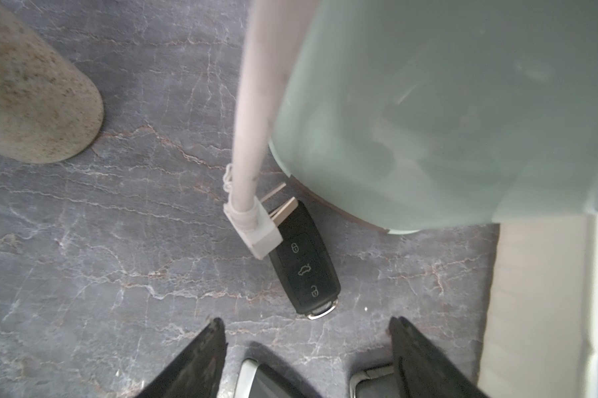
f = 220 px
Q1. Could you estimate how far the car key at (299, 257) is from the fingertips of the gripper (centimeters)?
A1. I estimate 4.5 cm.

